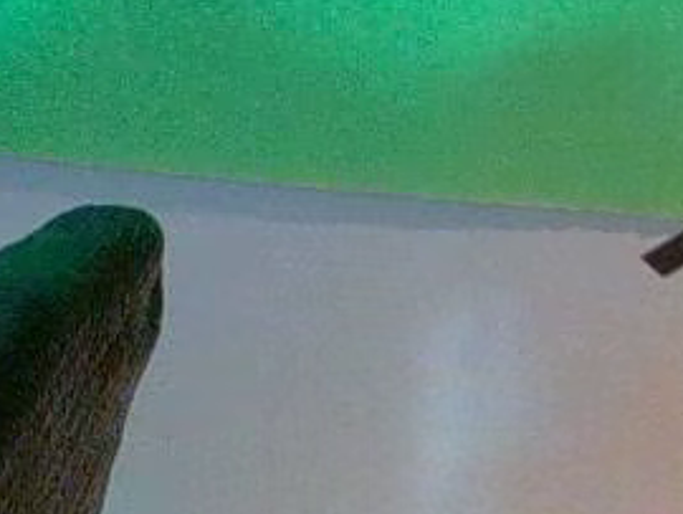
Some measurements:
Is the camera more than 30 cm away from the spot at (474, 431)? Return a boolean.
True
quick check: the spot at (59, 411) or the spot at (560, 332) closer to cam?
The spot at (59, 411)
Find the difference in distance from the camera, the spot at (436, 502) versus the spot at (355, 193). Give it in cm.
12.5 cm
